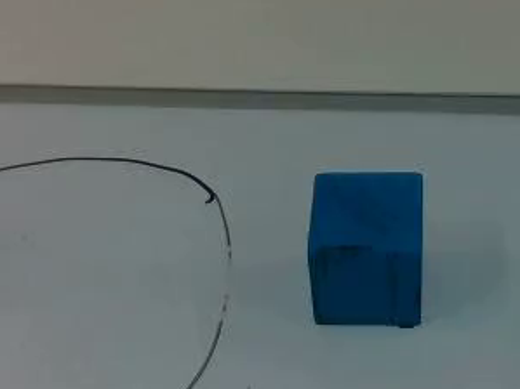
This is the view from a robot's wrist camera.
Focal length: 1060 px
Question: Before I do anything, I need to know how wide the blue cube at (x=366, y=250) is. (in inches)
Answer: 1.9 inches

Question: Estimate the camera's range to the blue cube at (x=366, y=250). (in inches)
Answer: 17.6 inches

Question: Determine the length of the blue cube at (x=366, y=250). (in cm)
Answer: 6.9 centimetres

